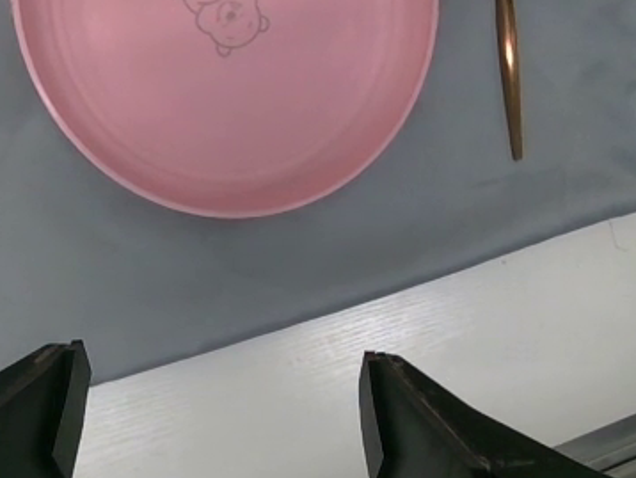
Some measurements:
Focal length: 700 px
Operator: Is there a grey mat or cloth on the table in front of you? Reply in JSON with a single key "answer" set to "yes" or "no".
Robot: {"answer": "yes"}
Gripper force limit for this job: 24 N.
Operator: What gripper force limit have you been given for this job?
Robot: The gripper force limit for this job is 24 N.
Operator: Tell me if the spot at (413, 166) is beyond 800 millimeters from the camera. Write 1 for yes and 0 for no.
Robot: 0
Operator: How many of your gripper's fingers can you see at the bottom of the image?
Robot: Two fingers
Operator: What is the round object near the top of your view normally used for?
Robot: It is normally used for serving or holding food.
